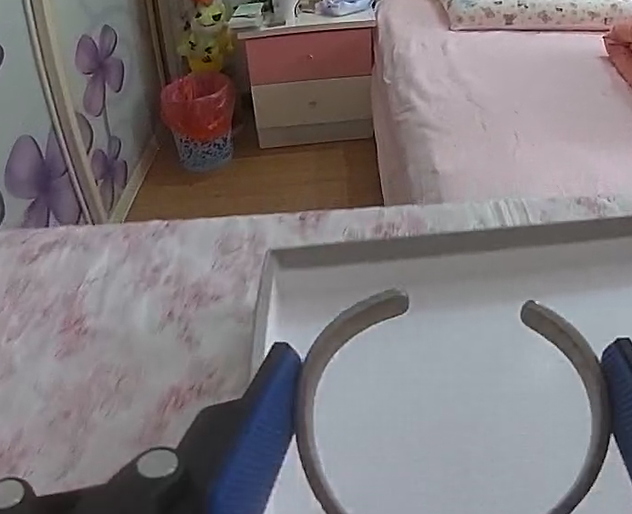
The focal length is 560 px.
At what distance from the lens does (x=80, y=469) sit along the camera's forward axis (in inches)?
9.86

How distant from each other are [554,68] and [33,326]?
4.576ft

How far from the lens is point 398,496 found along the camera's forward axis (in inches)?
8.76

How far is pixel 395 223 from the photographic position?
0.38m

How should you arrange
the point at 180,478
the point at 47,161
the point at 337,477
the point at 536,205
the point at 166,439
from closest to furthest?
1. the point at 180,478
2. the point at 337,477
3. the point at 166,439
4. the point at 536,205
5. the point at 47,161

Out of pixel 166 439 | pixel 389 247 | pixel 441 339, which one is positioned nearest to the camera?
pixel 166 439

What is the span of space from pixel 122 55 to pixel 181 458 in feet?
6.49

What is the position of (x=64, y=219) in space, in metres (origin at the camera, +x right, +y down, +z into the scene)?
(-0.724, -0.090, 1.481)

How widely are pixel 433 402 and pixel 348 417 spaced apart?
4.1 centimetres

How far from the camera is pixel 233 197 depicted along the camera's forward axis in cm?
184.4

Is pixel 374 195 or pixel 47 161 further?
pixel 374 195

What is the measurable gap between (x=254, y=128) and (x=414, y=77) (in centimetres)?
93.0

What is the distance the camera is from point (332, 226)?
38.3 cm

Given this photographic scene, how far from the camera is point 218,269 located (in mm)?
360

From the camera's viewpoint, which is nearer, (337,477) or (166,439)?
(337,477)

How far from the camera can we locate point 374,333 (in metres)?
0.30

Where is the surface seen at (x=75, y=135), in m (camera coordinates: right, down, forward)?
(-0.703, -0.322, 1.475)

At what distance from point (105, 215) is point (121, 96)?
17.26 inches

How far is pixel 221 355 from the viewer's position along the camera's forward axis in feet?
0.99

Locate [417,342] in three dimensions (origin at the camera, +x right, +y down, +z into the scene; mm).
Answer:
(52, 45, 287)

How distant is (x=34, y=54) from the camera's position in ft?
4.20

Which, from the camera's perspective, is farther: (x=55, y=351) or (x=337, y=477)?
(x=55, y=351)

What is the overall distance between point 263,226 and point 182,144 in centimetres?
164.6
